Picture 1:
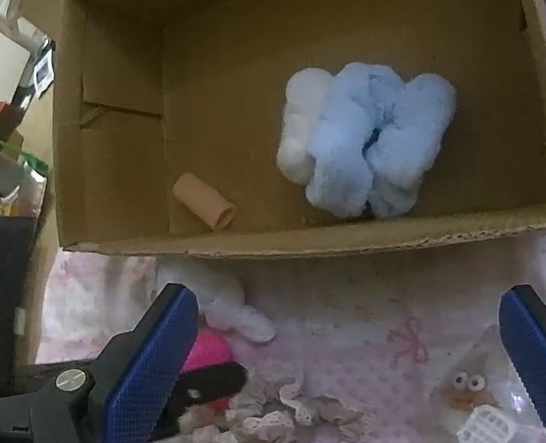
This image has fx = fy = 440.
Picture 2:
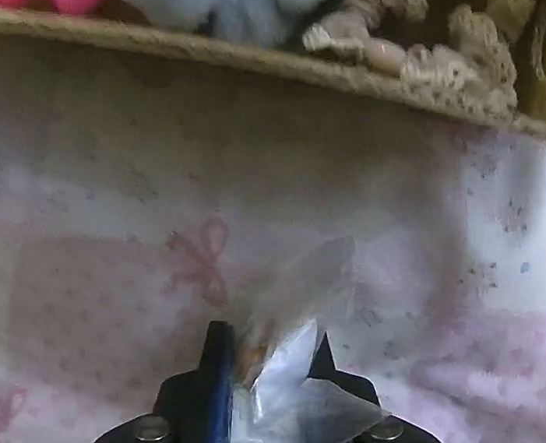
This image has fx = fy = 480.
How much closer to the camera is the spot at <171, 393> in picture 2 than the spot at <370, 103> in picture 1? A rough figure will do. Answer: 12 cm
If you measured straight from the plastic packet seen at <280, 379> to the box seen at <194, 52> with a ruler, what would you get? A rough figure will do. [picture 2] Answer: 7 cm
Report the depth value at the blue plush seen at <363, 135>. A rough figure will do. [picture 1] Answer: 21 cm
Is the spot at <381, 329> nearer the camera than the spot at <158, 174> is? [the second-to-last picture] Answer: Yes
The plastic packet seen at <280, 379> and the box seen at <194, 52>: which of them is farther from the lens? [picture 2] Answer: The plastic packet
